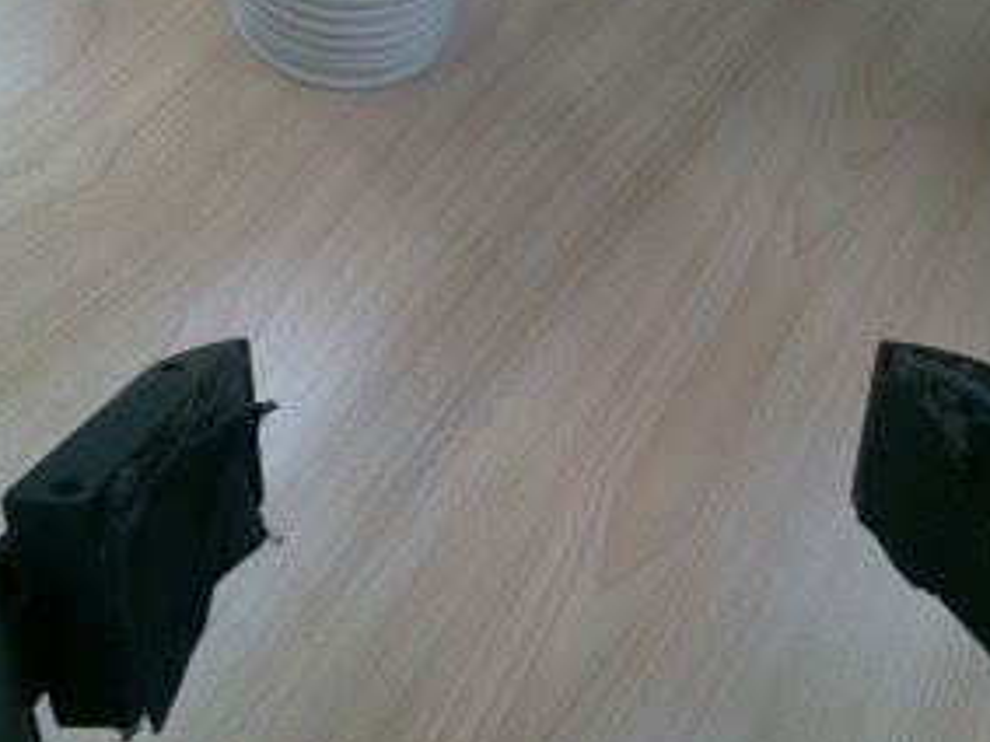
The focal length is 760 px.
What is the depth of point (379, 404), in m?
0.200
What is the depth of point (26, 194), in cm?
20.6
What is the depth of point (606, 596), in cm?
19.1
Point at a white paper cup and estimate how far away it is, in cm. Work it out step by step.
Location: (341, 12)
Endpoints: (236, 19), (449, 19)
Size in the image = 449 - 236 = 213 px
True size ≈ 6.4 cm
Depth = focal length · true size / size in the image = 760 · 6.4 / 213 = 22.8 cm
